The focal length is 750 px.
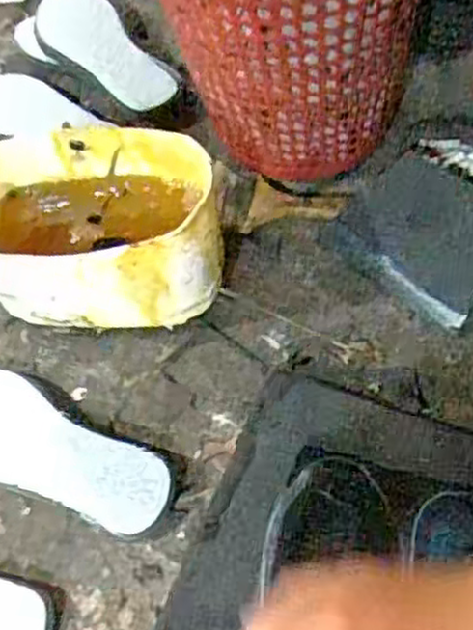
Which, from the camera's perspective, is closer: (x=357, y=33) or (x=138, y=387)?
(x=357, y=33)

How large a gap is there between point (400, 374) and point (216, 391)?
15.2 centimetres

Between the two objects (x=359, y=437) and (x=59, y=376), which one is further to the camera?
(x=59, y=376)

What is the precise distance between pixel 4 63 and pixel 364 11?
0.48m

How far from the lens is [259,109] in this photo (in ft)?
2.08

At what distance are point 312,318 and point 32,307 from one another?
238 millimetres

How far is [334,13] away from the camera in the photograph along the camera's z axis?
0.54 m

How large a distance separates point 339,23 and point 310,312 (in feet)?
0.77

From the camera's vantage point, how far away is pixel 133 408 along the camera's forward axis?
632 millimetres

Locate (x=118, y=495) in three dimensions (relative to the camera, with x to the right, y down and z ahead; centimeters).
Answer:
(-9.0, 13.9, 57.1)

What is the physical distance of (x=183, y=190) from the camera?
2.085 ft

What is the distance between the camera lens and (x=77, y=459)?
585 mm

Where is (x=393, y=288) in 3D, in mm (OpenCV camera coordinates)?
(135, -22, 645)

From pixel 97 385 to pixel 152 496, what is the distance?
0.395 ft

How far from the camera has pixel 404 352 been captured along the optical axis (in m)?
0.62

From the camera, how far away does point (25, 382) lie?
0.62 m

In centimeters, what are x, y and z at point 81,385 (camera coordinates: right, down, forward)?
(-13.2, 6.1, 64.1)

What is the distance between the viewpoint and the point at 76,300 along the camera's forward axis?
1.965 ft

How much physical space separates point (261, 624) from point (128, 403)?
0.933ft

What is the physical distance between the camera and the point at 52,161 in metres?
0.64

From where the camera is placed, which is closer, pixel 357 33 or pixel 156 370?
pixel 357 33
